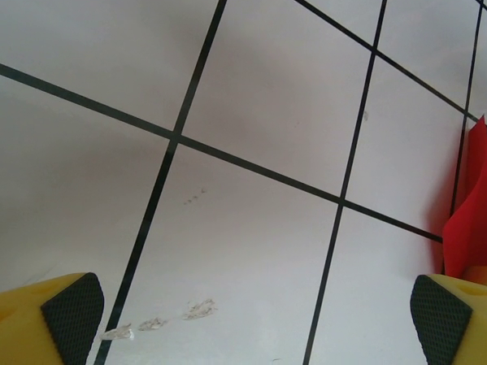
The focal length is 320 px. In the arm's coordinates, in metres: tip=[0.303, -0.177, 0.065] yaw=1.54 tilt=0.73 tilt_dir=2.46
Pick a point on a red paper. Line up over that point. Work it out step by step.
Red paper: at (478, 232)
Where the gripper would land: (195, 258)
Offset right in the image ≈ 0.200 m
Offset up in the image ≈ 0.004 m
Image right, in the arm's axes = (cos(yaw), sin(yaw)) = (cos(1.54), sin(1.54)) = (0.031, 1.000)
Image up, in the arm's axes = (-sin(yaw), cos(yaw)) = (-1.000, 0.031)
Move = offset right × image right + offset up × image up = 0.200 × (0.031, 1.000) + 0.004 × (-1.000, 0.031) = (0.002, 0.200) m
New position = tip + move = (0.303, -0.177) + (0.002, 0.200) = (0.305, 0.023) m
Length of the move = √(0.002² + 0.200²) = 0.200 m
Lined up to begin with (within 0.02 m)? 0.200 ≥ 0.02, so no
